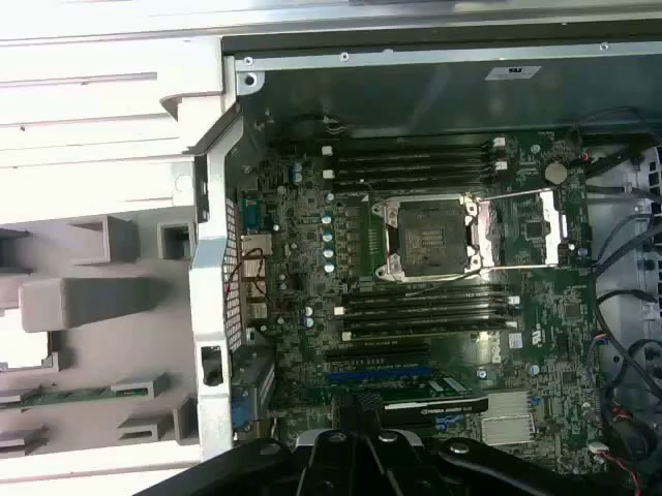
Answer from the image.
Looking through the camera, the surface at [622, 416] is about 35 centimeters away.
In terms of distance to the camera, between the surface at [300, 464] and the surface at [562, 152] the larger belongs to the surface at [562, 152].
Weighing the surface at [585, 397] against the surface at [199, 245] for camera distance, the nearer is the surface at [199, 245].
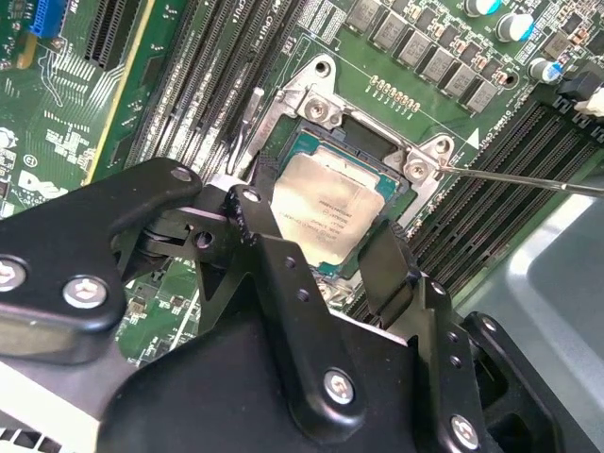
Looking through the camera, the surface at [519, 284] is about 17 centimeters away.
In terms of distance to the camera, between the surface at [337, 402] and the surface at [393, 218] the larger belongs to the surface at [393, 218].
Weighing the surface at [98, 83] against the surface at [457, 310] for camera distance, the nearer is the surface at [98, 83].
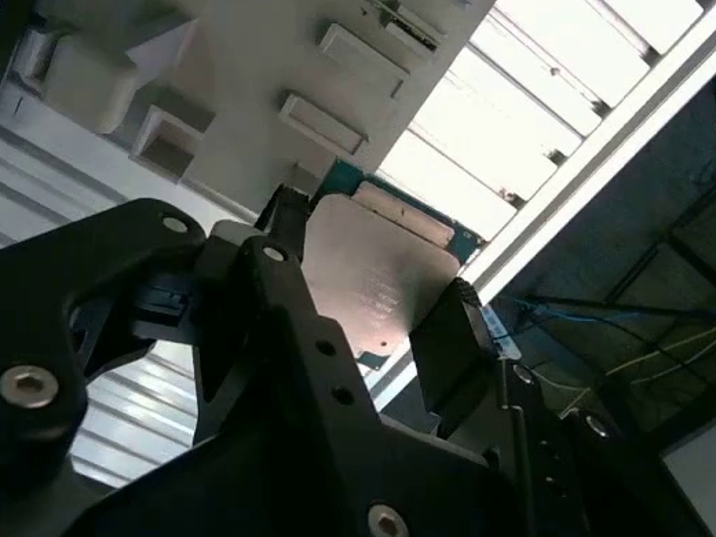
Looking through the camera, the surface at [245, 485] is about 7 centimeters away.
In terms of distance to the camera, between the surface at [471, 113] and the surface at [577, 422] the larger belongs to the surface at [471, 113].
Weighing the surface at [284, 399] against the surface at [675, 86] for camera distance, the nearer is the surface at [284, 399].
